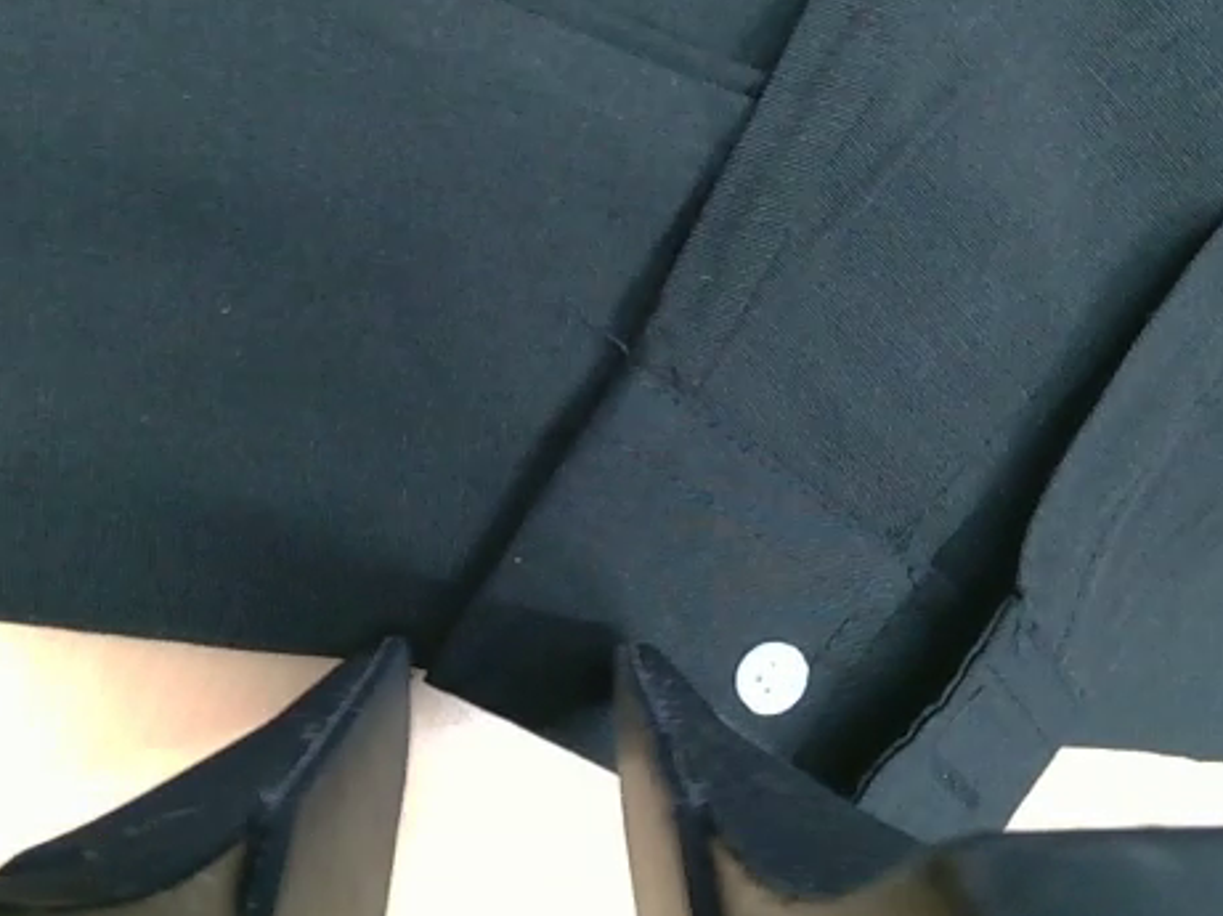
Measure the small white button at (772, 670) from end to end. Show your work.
Physical span ≈ 1.2 cm
Edges: (772, 643), (772, 715)
Apparent span = 715 - 643 = 72 px
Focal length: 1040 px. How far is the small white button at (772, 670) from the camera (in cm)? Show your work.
Depth = focal length · physical span / apparent span = 1040 · 1.2 / 72 = 17.3 cm
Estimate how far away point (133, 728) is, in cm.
13.8
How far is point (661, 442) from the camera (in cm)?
14.9
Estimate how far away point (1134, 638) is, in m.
0.190
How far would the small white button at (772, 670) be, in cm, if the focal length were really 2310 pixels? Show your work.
Depth = focal length · physical span / apparent span = 2310 · 1.2 / 72 = 38.5 cm
